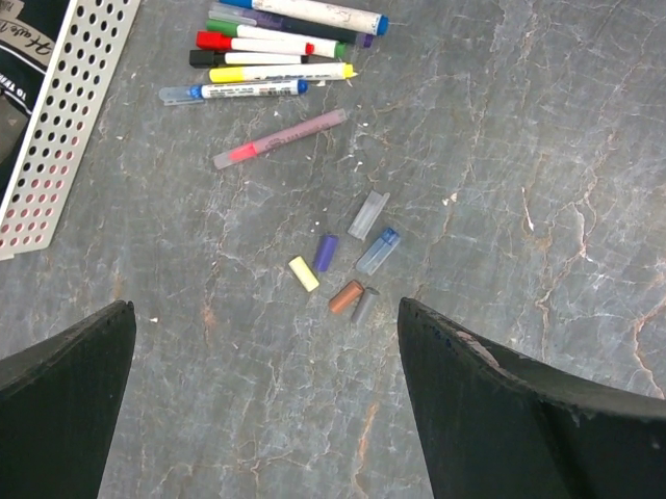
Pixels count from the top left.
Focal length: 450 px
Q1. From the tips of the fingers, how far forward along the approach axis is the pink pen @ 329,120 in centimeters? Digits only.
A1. 23.2

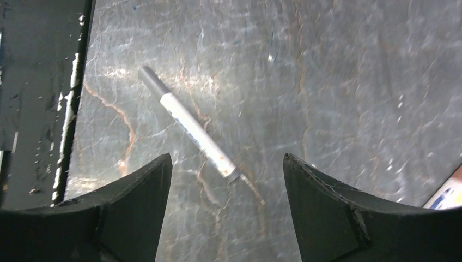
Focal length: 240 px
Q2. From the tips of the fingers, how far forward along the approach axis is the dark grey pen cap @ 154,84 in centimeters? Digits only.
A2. 8.1

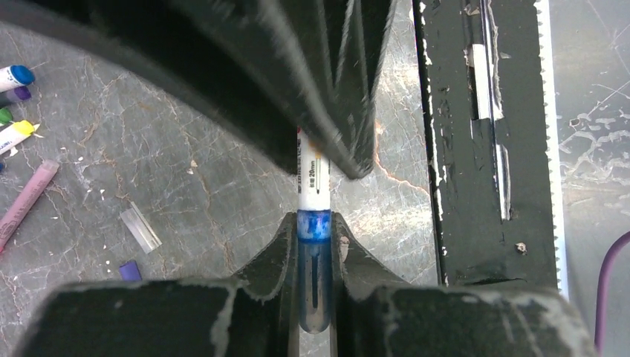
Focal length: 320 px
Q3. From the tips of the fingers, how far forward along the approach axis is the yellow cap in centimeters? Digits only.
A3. 11.4

